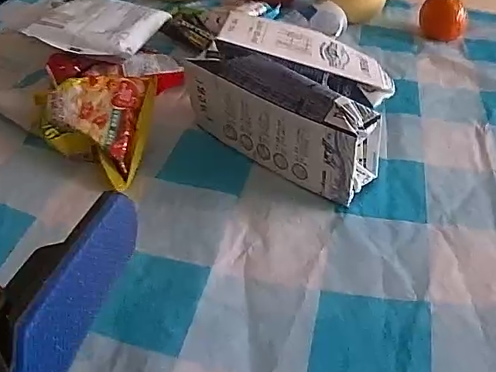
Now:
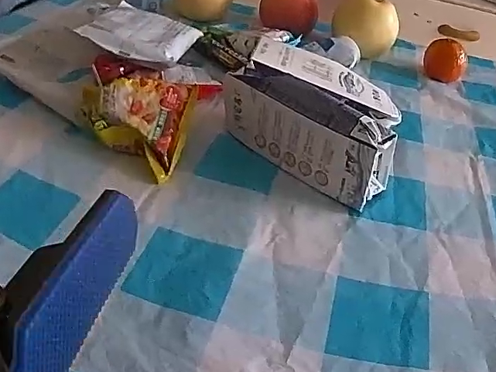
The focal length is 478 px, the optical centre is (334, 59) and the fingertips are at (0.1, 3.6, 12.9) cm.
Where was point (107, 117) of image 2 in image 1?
[57, 125]
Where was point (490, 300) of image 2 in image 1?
out of view
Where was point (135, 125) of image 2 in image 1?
[85, 131]
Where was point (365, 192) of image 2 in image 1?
[351, 185]
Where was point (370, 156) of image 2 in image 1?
[350, 144]
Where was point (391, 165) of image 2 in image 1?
[384, 147]
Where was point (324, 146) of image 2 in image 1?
[297, 135]
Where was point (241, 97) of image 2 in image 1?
[204, 85]
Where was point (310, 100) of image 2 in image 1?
[278, 83]
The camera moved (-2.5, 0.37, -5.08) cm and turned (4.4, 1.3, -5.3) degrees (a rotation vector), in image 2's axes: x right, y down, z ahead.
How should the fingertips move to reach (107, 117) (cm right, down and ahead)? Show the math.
In image 1: (57, 125)
Lens distortion: too large to triangulate
Estimated depth ≈ 29.9 cm
Right of the camera ≈ -15.5 cm
Down from the camera ≈ 4.0 cm
From the fingertips = (right, down, depth) - fingertips = (-15.5, 4.0, 29.9) - (0.1, 3.6, 12.9) = (-15.6, 0.4, 17.0) cm
Between the fingers? no
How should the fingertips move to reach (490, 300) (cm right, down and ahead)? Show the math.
In image 1: out of view, so can't triangulate
Estimated depth ≈ 25.3 cm
Right of the camera ≈ 9.5 cm
Down from the camera ≈ 14.7 cm
From the fingertips = (right, down, depth) - fingertips = (9.5, 14.7, 25.3) - (0.1, 3.6, 12.9) = (9.4, 11.1, 12.4) cm
Between the fingers? no
